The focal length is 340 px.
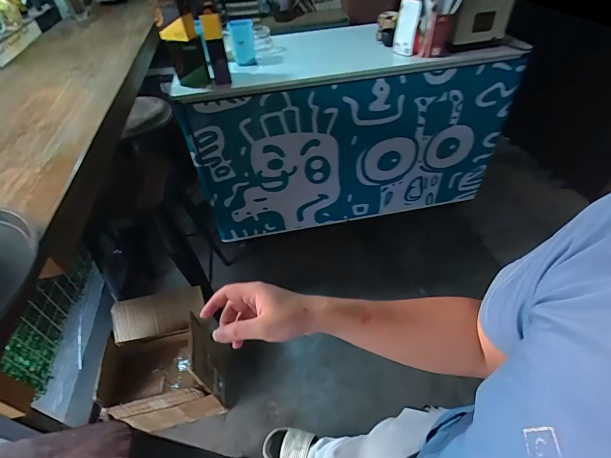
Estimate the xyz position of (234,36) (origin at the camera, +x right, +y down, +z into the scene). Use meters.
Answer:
(-0.283, -0.771, 1.347)

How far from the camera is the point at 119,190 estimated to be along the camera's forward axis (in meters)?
1.298

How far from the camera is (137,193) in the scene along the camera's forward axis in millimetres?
1335

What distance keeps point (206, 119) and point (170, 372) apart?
38.35 inches

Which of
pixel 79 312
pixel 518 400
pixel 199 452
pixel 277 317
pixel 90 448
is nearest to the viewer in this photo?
pixel 518 400

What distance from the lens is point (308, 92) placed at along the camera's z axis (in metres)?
1.311

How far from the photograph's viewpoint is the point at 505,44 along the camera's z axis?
132.3 cm

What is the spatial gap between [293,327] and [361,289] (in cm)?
186.4

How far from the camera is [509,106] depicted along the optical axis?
1.544 metres

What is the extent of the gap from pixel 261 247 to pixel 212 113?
0.811 m

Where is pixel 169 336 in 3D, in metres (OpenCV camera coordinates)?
(-0.518, 0.409, 1.279)

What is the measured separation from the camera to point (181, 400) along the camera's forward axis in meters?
1.172

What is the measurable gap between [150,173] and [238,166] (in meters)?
0.368

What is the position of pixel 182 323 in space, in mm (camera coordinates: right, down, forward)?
(-473, 362, 1293)

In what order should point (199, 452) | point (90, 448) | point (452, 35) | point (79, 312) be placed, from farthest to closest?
point (79, 312)
point (452, 35)
point (199, 452)
point (90, 448)

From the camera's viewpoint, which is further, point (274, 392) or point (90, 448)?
point (274, 392)

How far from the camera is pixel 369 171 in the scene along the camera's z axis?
66.86 inches

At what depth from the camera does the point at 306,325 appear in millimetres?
393

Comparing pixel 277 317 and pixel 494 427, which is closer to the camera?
pixel 494 427

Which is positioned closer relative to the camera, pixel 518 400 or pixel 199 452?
pixel 518 400

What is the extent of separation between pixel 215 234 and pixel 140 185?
526mm

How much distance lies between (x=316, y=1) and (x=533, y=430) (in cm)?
272.3

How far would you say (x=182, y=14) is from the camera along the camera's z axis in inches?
43.73
